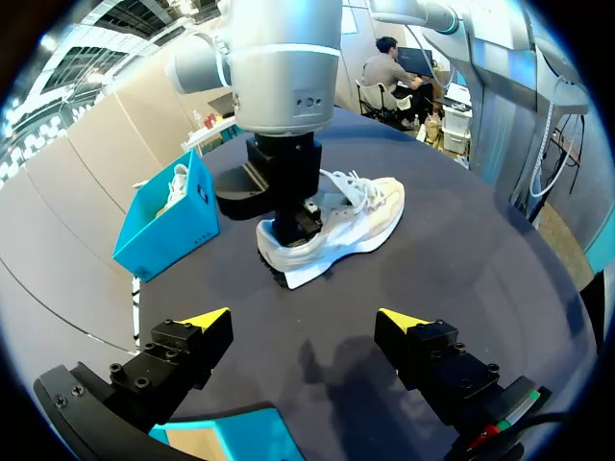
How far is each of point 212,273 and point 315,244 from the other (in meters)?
0.263

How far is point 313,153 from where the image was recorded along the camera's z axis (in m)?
0.197

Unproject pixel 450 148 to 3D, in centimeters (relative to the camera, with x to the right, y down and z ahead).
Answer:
(149.5, -90.0, 156.4)

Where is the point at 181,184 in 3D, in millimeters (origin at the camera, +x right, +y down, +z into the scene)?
(-372, -152, 514)

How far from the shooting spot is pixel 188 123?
6.073ft

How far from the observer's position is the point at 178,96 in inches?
61.50

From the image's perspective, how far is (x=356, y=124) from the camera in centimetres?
65.7

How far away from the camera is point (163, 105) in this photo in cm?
156.5

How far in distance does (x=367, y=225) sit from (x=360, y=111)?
2.321m

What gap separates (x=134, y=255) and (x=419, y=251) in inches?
25.52

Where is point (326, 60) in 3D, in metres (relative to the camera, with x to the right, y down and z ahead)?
(0.016, -0.135, 0.114)

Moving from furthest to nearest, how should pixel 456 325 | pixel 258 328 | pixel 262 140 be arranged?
1. pixel 258 328
2. pixel 456 325
3. pixel 262 140

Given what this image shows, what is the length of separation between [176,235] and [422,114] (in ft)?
8.385

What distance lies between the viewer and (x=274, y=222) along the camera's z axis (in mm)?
295

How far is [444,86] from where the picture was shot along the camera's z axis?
138.7 cm

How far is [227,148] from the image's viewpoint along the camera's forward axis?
0.850 metres

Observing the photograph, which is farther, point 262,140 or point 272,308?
point 272,308

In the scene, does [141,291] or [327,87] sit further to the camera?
[141,291]

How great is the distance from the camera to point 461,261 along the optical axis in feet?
0.907

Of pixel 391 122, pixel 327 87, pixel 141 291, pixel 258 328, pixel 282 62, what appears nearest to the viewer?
pixel 282 62

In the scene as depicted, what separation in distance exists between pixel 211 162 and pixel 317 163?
76.9 cm

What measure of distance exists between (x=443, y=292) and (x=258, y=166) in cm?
32.0

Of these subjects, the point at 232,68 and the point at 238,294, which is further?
the point at 238,294
